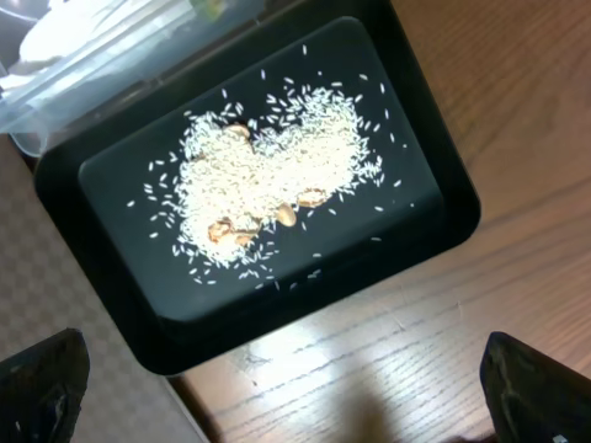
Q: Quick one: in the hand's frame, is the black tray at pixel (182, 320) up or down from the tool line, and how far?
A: down 5.7 in
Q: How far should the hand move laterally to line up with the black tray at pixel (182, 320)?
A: left 3.2 in
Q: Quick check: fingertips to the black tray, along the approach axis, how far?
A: 7.7 in
